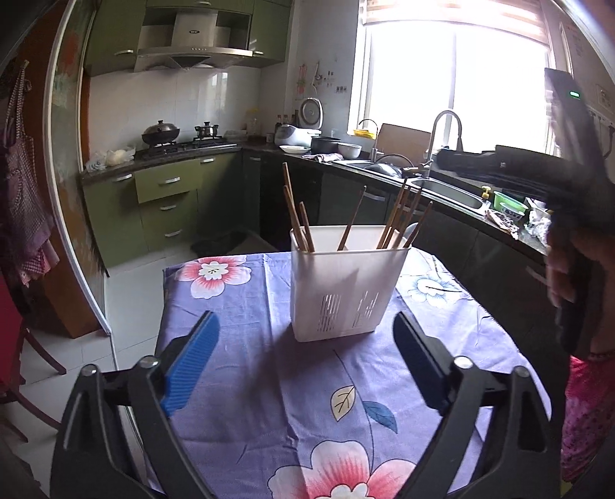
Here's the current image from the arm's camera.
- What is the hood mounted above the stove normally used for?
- It is normally used to draw away smoke, steam and odours produced during cooking.
- Which is more close to camera, the purple flowered cloth at [269, 376] or the spot at pixel [279, 156]?
- Closer: the purple flowered cloth at [269, 376]
- distance camera the spot at pixel [118, 208]
- 1.24 meters from the camera.
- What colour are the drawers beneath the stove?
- Olive green
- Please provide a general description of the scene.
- The scene shows a kitchen with a table in the foreground, on which a container holding several slender sticks stands. Behind it, a counter with a stove and a sink runs along the walls beside a bright window. Black gripper parts are visible in the foreground, and a person's hand holds a dark device at the right.
- Find the distance between the white slotted utensil holder at [346, 282] and the spot at pixel [382, 139].
- That's roughly 1.45 meters.
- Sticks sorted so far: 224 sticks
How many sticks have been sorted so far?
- 224 sticks
